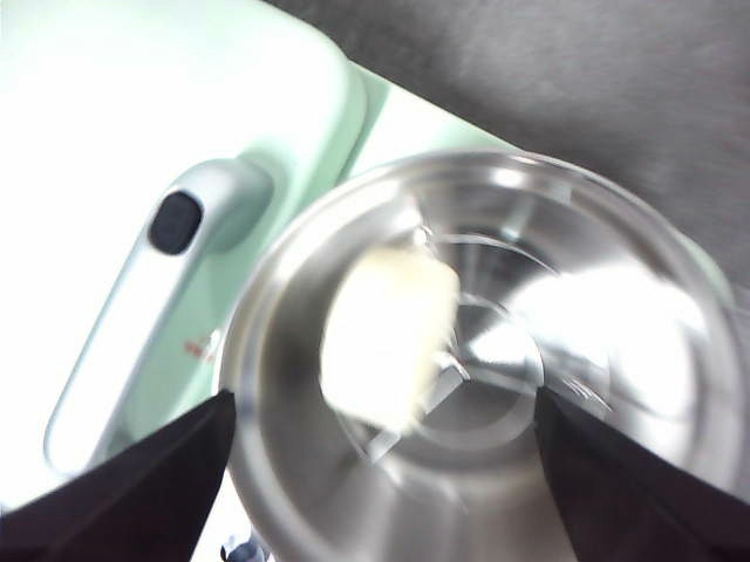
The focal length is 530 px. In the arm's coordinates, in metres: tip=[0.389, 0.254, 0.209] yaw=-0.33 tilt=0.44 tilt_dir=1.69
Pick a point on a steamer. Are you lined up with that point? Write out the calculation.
Steamer: at (469, 364)
Going straight down, the gripper lands at: (419, 370)
Gap right in the image ≈ 0.016 m
Gap up in the image ≈ -0.001 m
Image right, in the arm's axes = (cos(yaw), sin(yaw)) = (cos(-0.33), sin(-0.33)) = (0.946, -0.324)
Image up, in the arm's axes = (-sin(yaw), cos(yaw)) = (0.324, 0.946)
Move = gap right · image right + gap up · image up = 0.016 · (0.946, -0.324) + (-0.001) · (0.324, 0.946) = (0.015, -0.006) m
Goal = tip + move = (0.389, 0.254) + (0.015, -0.006) = (0.404, 0.248) m
Length of the move = √(0.015² + (-0.006)²) = 0.016 m
Lined up (within 0.02 m)? 0.016 < 0.02, so yes
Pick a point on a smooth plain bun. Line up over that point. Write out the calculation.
Smooth plain bun: at (387, 334)
Going straight down, the gripper lands at: (419, 370)
Gap right in the image ≈ -0.011 m
Gap up in the image ≈ 0.012 m
Image right, in the arm's axes = (cos(yaw), sin(yaw)) = (cos(-0.33), sin(-0.33)) = (0.946, -0.324)
Image up, in the arm's axes = (-sin(yaw), cos(yaw)) = (0.324, 0.946)
Move = gap right · image right + gap up · image up = -0.011 · (0.946, -0.324) + 0.012 · (0.324, 0.946) = (-0.007, 0.015) m
Goal = tip + move = (0.389, 0.254) + (-0.007, 0.015) = (0.382, 0.269) m
Length of the move = √((-0.007)² + 0.015²) = 0.017 m
Lined up already (within 0.02 m)? 0.017 < 0.02, so yes
